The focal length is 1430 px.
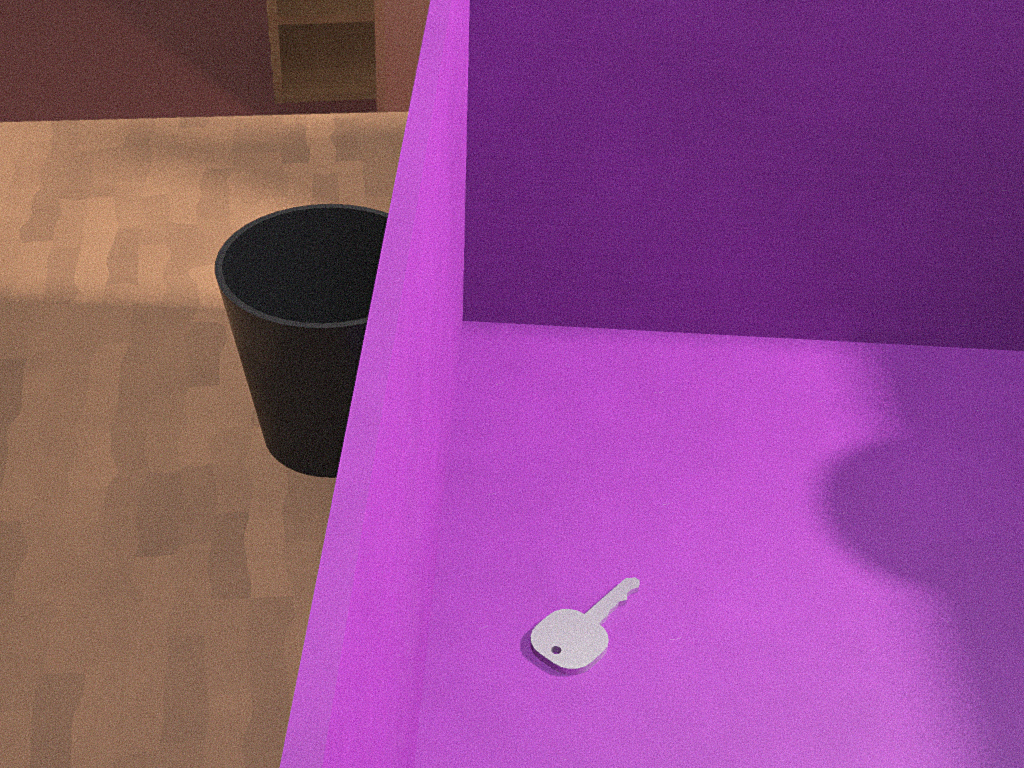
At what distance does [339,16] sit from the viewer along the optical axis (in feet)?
7.636

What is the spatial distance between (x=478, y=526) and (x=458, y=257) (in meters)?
0.118

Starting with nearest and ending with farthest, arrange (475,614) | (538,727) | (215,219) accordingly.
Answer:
(538,727) < (475,614) < (215,219)

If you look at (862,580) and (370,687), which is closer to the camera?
(370,687)

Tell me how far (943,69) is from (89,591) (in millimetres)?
412

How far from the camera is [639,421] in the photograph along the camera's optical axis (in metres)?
0.645

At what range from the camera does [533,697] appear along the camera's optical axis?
0.521 m

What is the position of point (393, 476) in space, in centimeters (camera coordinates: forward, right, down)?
(34.5, -2.9, 2.2)

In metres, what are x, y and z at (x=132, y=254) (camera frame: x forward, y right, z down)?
(0.740, -0.197, -0.067)

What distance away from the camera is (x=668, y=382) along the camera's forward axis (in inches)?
26.30

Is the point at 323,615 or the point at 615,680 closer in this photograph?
the point at 323,615

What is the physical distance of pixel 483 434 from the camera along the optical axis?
0.634 meters

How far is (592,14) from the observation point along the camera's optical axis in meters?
0.598

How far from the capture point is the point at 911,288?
2.223ft

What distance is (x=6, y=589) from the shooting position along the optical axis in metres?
0.557

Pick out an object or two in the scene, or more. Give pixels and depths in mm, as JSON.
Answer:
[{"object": "key", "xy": [578, 633], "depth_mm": 541}]

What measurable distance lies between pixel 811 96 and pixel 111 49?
214.6 cm

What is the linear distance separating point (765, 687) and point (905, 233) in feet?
0.787
